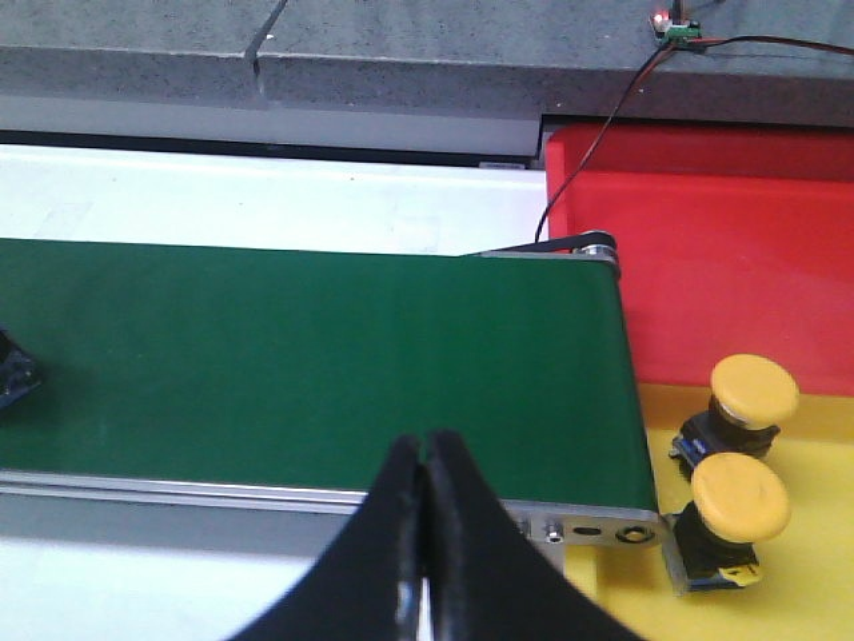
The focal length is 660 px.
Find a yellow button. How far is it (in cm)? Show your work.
Pixel: (739, 497)
Endpoints: (726, 453), (755, 541)
Apparent size = sqrt((755 - 726)^2 + (541 - 453)^2) = 93 px
Actual size ≈ 3.6 cm
Depth = focal length * actual size / apparent size = 660 * 3.6 / 93 = 25.5 cm
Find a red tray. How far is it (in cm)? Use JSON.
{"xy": [730, 219], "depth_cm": 49.6}
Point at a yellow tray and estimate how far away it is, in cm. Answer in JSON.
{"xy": [802, 600], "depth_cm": 30.9}
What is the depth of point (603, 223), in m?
0.496
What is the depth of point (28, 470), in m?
0.290
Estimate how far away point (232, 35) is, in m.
0.506
